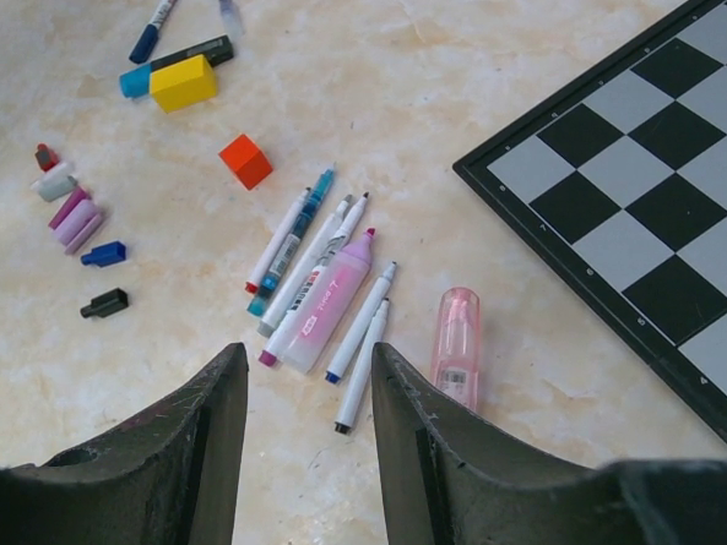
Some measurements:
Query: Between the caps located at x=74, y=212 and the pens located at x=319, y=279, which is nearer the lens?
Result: The pens.
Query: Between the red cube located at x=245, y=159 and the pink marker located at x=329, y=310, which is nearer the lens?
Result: The pink marker.
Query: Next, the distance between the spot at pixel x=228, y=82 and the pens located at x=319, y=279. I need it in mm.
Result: 220 mm.
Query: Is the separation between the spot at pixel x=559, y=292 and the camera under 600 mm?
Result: Yes.
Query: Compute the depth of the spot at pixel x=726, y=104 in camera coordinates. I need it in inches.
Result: 12 in.
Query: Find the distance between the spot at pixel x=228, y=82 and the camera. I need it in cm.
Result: 45 cm.
